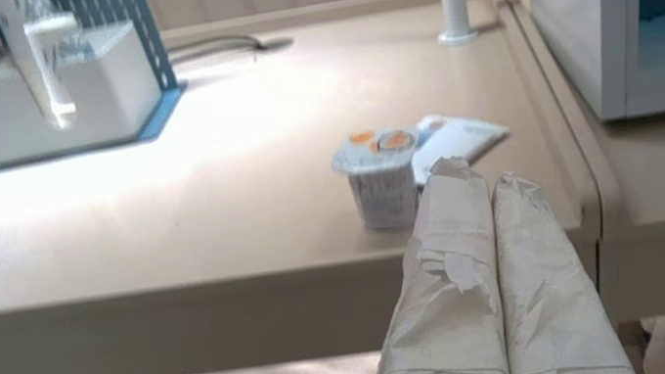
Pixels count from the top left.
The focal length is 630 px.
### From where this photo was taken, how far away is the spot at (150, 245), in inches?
22.3

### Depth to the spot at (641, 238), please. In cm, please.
43.7

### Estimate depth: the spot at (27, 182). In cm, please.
75.8

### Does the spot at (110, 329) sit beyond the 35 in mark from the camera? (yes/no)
No.

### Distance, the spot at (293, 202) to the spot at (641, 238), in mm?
291

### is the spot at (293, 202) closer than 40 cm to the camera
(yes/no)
No.

